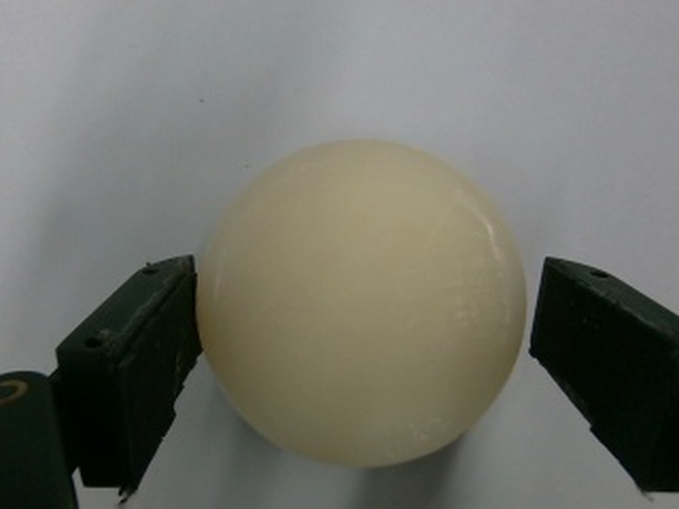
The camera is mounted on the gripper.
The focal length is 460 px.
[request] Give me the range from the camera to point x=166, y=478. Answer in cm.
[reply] 12.1 centimeters.
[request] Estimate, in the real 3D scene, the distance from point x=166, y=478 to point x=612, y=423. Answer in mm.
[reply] 106 millimeters.
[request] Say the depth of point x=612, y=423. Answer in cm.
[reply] 7.6 centimeters.
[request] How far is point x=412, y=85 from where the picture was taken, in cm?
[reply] 12.5 centimeters.
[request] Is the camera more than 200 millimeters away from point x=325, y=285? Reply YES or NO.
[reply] NO.
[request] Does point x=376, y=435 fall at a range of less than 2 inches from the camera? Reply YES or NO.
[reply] NO.
